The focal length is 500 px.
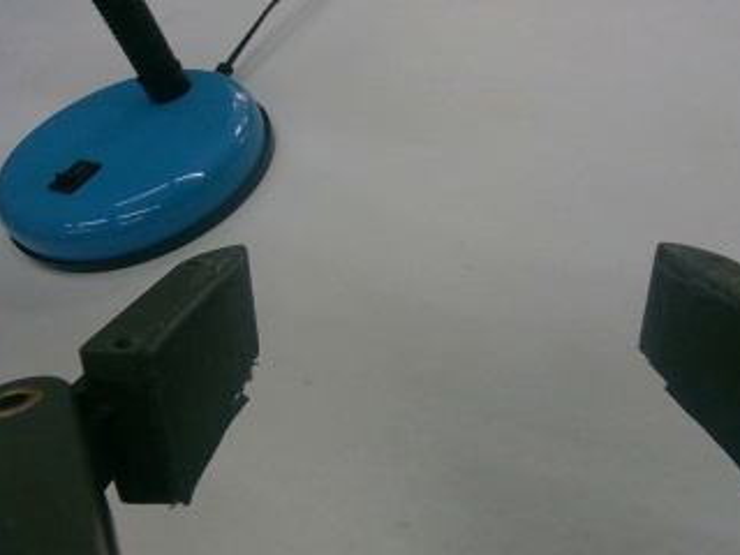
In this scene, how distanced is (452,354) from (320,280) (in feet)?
0.215

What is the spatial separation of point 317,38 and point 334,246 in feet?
0.657

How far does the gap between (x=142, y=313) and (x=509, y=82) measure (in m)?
0.255

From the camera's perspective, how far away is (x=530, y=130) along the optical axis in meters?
0.245

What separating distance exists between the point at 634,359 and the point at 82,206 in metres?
0.238

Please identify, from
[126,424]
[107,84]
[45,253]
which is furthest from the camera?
[107,84]

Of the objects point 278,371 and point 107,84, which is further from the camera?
point 107,84

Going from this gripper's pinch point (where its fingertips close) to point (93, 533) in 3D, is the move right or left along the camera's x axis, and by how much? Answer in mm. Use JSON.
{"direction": "left", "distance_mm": 44}

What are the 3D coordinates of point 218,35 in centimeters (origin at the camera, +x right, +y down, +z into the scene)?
(-11.0, -17.8, 37.8)

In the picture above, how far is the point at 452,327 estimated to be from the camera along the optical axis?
7.23 inches

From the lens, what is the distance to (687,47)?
0.865 ft

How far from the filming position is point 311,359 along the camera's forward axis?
18.8 cm

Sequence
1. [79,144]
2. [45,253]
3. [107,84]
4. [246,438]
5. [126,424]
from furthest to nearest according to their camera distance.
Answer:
[107,84], [79,144], [45,253], [246,438], [126,424]

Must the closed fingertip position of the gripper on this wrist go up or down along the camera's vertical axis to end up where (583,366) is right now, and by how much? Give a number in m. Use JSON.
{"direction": "down", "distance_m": 0.024}

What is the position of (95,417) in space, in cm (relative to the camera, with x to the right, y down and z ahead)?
(-3.6, 1.8, 6.9)

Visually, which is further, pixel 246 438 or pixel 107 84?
pixel 107 84

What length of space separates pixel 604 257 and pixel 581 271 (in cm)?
1.2

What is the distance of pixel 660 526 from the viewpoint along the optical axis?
0.130 metres

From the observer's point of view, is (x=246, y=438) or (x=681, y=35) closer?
(x=246, y=438)

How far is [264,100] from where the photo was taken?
311 mm

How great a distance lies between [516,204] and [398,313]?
0.074 m

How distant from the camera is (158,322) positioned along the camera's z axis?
7.3 centimetres

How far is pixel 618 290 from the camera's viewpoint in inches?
7.02

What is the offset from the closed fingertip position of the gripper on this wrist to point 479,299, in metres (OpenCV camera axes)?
(0.023, 0.002, 0.078)

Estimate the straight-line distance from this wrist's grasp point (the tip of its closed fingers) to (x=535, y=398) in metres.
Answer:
0.069

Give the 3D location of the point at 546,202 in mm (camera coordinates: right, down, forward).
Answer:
(77, -33, 213)

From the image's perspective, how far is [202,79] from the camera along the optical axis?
28.9 centimetres
